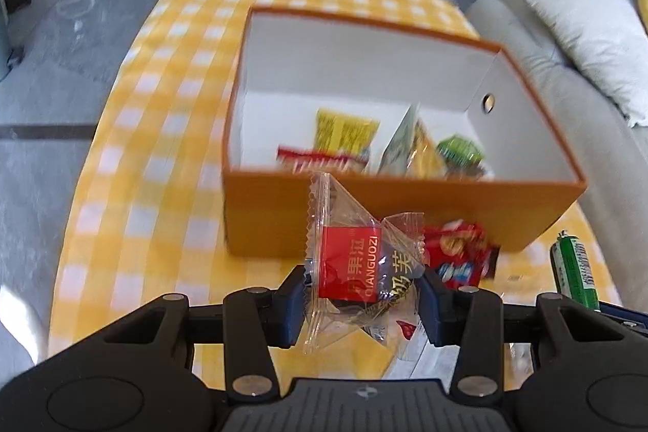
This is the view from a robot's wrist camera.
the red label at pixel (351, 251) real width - 2.0 cm
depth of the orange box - 40.2 cm
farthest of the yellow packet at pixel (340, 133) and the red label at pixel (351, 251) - the yellow packet
